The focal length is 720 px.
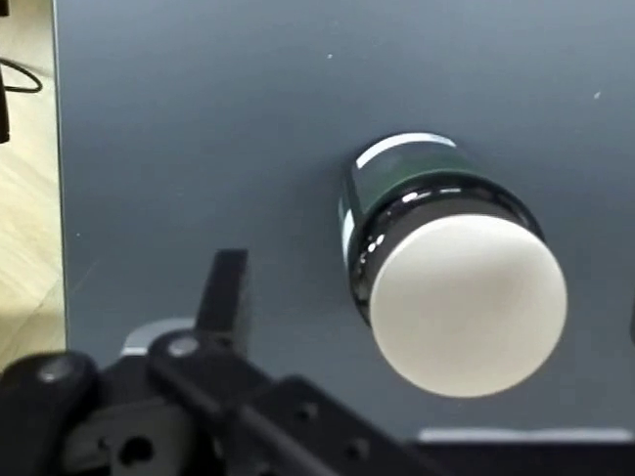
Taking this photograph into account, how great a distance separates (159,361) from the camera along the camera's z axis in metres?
0.112

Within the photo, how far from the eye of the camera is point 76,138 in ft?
1.001

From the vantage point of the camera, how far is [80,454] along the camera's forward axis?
0.102m

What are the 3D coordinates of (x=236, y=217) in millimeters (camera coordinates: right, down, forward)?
(-36, -9, 319)

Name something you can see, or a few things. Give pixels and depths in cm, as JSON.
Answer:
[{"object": "black bottle", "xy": [402, 175], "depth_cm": 23.8}]

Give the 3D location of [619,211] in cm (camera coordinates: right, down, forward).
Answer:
(13.6, -1.2, 32.3)

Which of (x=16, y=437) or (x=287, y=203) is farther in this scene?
(x=287, y=203)

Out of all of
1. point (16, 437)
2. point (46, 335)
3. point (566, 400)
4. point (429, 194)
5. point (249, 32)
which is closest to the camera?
point (16, 437)

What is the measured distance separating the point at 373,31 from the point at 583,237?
133mm

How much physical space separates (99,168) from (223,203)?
56 millimetres

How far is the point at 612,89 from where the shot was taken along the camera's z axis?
0.306 metres

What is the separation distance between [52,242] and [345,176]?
89.9 cm

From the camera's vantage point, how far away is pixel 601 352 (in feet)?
1.135

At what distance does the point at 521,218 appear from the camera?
210 millimetres

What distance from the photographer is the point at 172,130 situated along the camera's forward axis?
0.306m

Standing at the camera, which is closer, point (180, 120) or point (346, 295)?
point (180, 120)

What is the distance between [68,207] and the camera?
0.315 metres

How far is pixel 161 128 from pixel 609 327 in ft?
0.740
